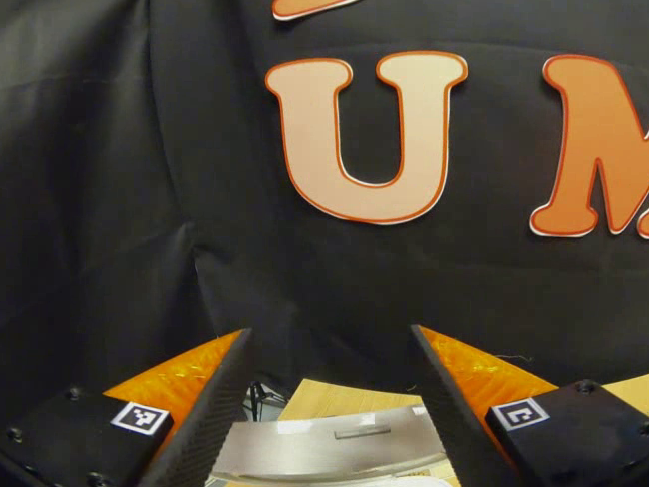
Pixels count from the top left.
Question: Say whether the surface at [156, 389] sits closer to the lens than the surface at [494, 338] does. Format: JSON
Answer: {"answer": true}

Question: Say whether the surface at [350, 258] sits closer to the lens than the surface at [457, 263] does. Format: JSON
Answer: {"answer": false}

Question: Say whether the surface at [338, 269] sits closer to the lens than the surface at [301, 133] does. Format: JSON
Answer: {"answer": false}

Question: What's the as-the-crow-flies distance from the surface at [338, 269] to the surface at [351, 260] (metres)? Format: JSON
Answer: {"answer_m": 0.040}

Question: From this vantage point, how far off is the surface at [351, 260] (metres)? Format: JSON
Answer: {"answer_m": 0.595}

Question: How far from the surface at [494, 338] is the surface at [156, 389] (metres)? Format: JSON
Answer: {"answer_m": 0.602}

